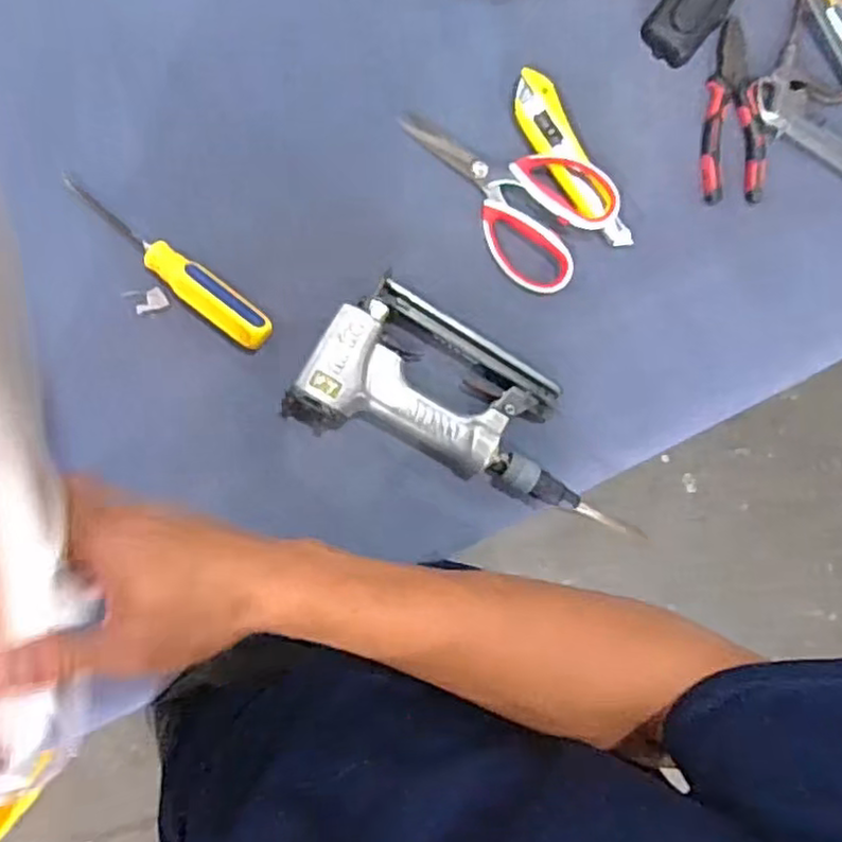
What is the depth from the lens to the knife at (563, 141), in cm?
60.7
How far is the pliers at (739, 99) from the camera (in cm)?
62.8
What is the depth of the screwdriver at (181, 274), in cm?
57.8
